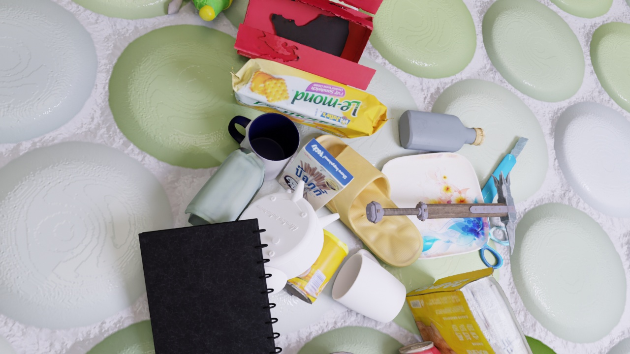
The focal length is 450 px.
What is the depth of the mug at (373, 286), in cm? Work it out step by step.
Edge pixels: (340, 269), (402, 307)
True size ~ 11.5 cm
Size in pixels = sqrt((402 - 340)**2 + (307 - 269)**2) = 73 px
Distance = focal length * true size / size in pixels = 450 * 11.5 / 73 = 70.9 cm
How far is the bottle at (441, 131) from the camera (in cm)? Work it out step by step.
Edge pixels: (398, 128), (483, 138)
True size ~ 16.0 cm
Size in pixels = sqrt((483 - 398)**2 + (138 - 128)**2) = 86 px
Distance = focal length * true size / size in pixels = 450 * 16.0 / 86 = 83.7 cm
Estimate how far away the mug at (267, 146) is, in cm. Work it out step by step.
Edge pixels: (235, 116), (279, 173)
True size ~ 11.4 cm
Size in pixels = sqrt((279 - 235)**2 + (173 - 116)**2) = 72 px
Distance = focal length * true size / size in pixels = 450 * 11.4 / 72 = 71.2 cm
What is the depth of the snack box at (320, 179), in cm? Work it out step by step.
Edge pixels: (294, 156), (334, 196)
True size ~ 8.6 cm
Size in pixels = sqrt((334 - 294)**2 + (196 - 156)**2) = 57 px
Distance = focal length * true size / size in pixels = 450 * 8.6 / 57 = 67.9 cm
